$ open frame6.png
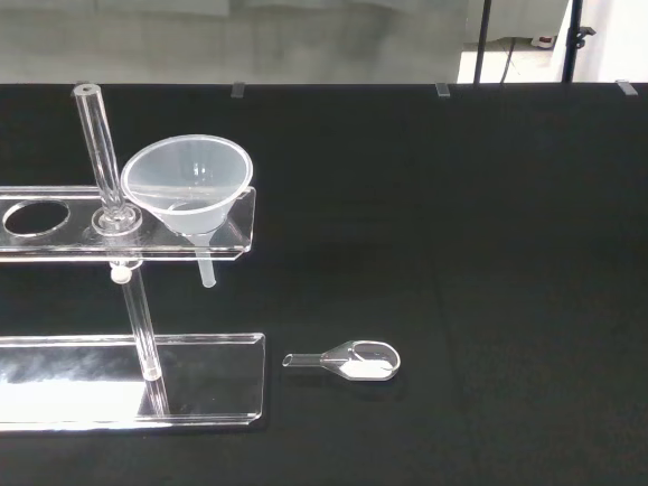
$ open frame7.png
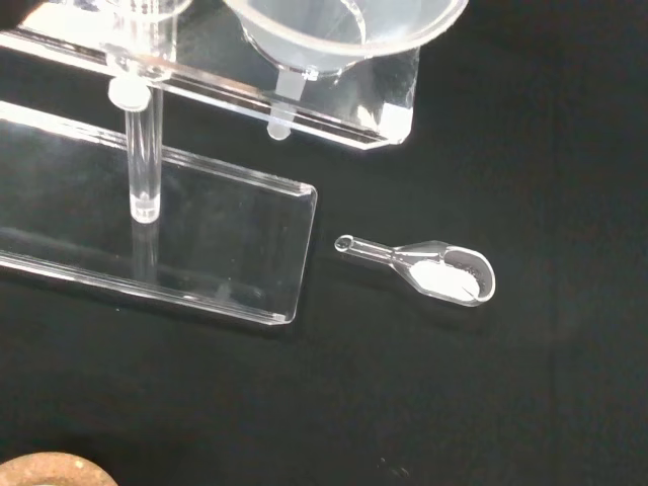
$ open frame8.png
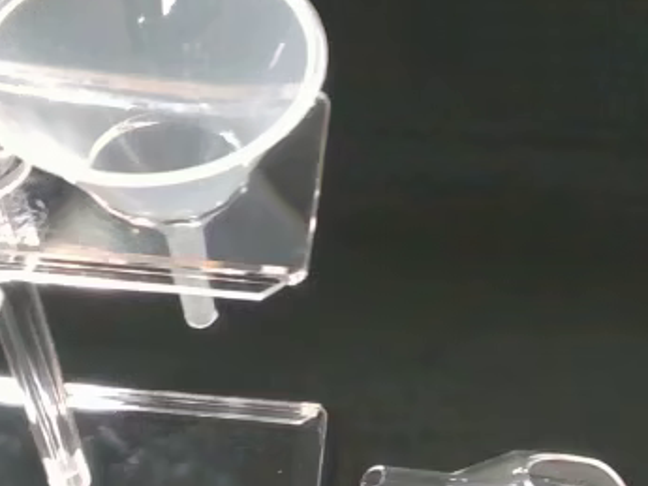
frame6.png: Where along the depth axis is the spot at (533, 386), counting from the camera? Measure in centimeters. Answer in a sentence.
The camera is separated from the spot at (533, 386) by 61.8 cm.

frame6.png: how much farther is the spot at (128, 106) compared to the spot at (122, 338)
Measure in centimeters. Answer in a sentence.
The spot at (128, 106) sits deeper in the scene than the spot at (122, 338), by 33.2 cm.

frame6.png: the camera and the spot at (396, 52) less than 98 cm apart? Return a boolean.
false

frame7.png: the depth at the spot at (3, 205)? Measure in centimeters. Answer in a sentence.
The spot at (3, 205) is at a depth of 34.8 cm.

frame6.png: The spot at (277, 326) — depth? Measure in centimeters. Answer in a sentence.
Along the camera's viewing axis, the spot at (277, 326) is 66.5 cm out.

